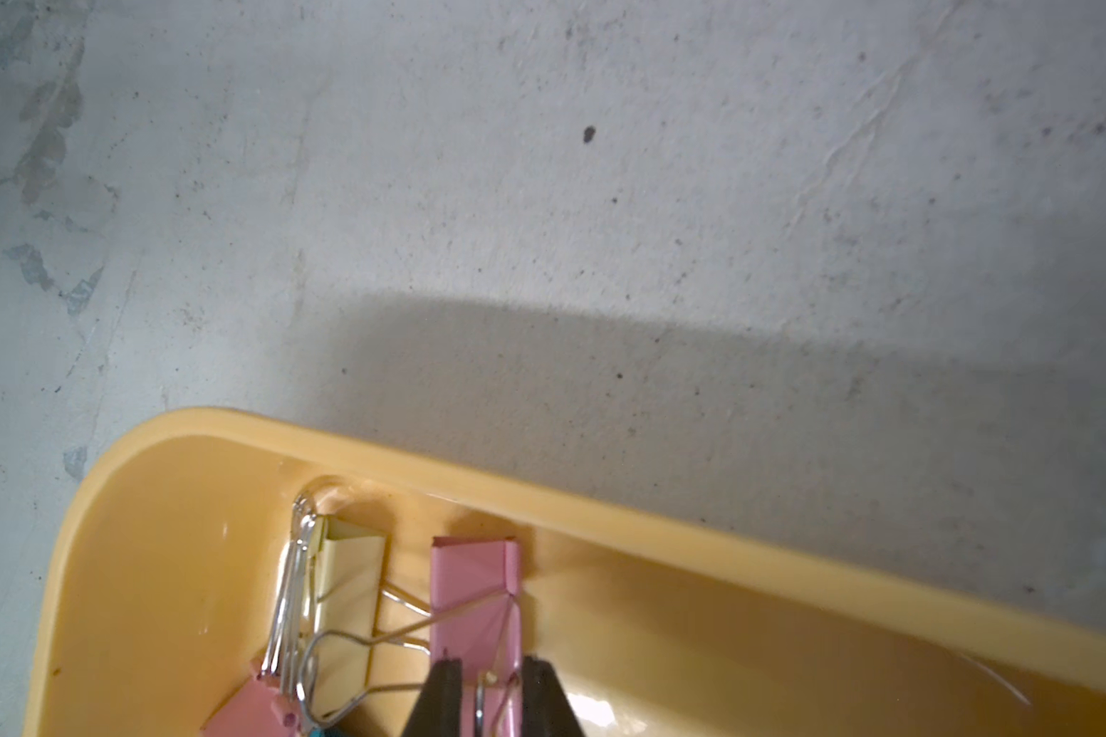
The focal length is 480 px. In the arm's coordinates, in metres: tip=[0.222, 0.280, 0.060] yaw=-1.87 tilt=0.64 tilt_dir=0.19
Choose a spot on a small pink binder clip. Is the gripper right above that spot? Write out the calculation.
Small pink binder clip: at (471, 581)
Going straight down, the gripper lands at: (493, 693)
Offset right in the image ≈ -0.017 m
Offset up in the image ≈ 0.012 m
Image right, in the arm's axes = (cos(yaw), sin(yaw)) = (cos(-1.87), sin(-1.87)) = (-0.295, -0.956)
Image up, in the arm's axes = (-sin(yaw), cos(yaw)) = (0.956, -0.295)
Move = offset right × image right + offset up × image up = -0.017 × (-0.295, -0.956) + 0.012 × (0.956, -0.295) = (0.016, 0.013) m
New position = tip + move = (0.222, 0.280) + (0.016, 0.013) = (0.238, 0.293) m
Length of the move = √(0.016² + 0.013²) = 0.021 m
Lined up (within 0.02 m)? 0.021 ≥ 0.02, so no
